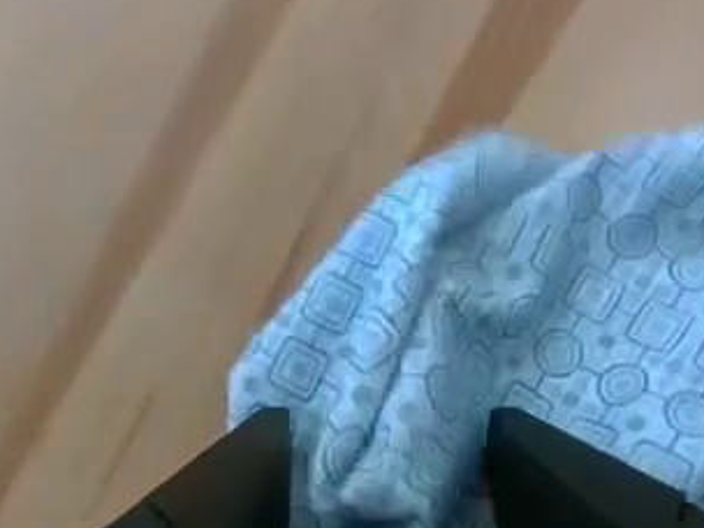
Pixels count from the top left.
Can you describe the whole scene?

A close-up view looks onto a light wooden surface with darker brown streaks running diagonally. A bunched-up pale blue fabric printed with linked circles and squares fills much of the right and lower part. Two black gripper fingers reach in from the bottom edge.

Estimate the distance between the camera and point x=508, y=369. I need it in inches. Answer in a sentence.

The camera is 4.2 inches from point x=508, y=369.

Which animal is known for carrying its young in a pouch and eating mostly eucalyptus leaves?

The koala carries its young in a pouch and eats mostly eucalyptus leaves.

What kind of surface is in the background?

Light wood with darker streaks

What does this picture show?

A crumpled light blue cloth with a pattern of circles and squares lies on a wooden surface, with two dark gripper fingers at the bottom edge.

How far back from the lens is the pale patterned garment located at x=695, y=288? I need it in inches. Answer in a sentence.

That's 4.2 inches.

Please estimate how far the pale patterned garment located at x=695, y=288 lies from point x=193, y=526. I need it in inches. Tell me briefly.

Approximately 3.0 inches.

